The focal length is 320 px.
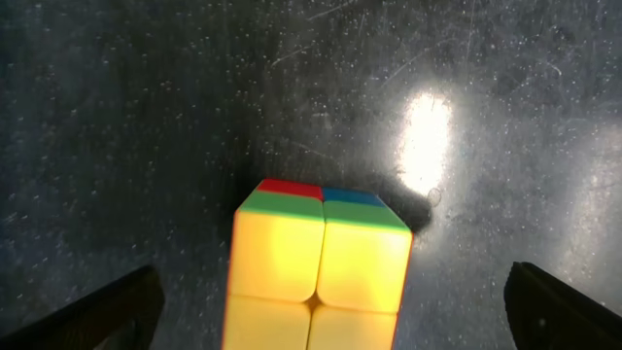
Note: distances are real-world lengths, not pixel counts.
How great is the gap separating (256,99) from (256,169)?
30mm

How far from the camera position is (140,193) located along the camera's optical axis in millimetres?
140

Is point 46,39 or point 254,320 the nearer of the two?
point 254,320

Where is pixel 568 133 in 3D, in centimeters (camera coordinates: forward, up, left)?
(13.3, 1.9, -10.9)

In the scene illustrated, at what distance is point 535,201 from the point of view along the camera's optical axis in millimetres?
138

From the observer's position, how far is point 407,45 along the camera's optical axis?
130mm

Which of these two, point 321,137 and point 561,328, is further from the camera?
point 321,137

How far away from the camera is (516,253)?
14.1 centimetres

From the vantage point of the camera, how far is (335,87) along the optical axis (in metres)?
0.13

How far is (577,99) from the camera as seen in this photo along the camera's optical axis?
0.13 meters

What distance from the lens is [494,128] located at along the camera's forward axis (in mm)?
134

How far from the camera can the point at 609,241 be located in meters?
0.14

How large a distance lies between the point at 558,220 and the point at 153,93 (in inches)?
7.22

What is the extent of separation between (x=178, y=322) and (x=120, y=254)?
41 millimetres

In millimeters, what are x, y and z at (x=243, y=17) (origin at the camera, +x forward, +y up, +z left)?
(129, 65, 27)

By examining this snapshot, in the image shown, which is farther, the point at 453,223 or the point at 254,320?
the point at 453,223

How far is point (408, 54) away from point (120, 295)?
0.13 metres
